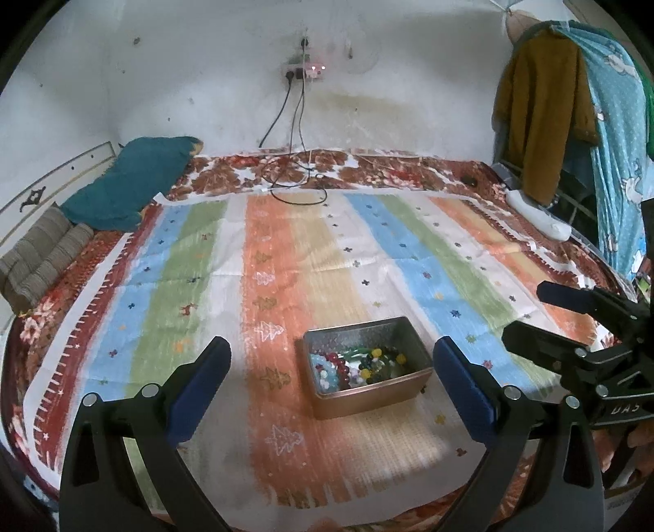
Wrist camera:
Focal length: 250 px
Operator: What's the depth to the rectangular metal tin at pixel column 364, row 364 (metres)?
Robot: The depth is 0.313 metres.
Operator: Need depth of the woven striped cloth at pixel column 286, row 254 from the camera. Give it in metres.
Robot: That's 0.524 metres.
Operator: The surface at column 471, row 188 or the surface at column 343, row 256: which one is nearer the camera?
Robot: The surface at column 343, row 256 is nearer the lens.
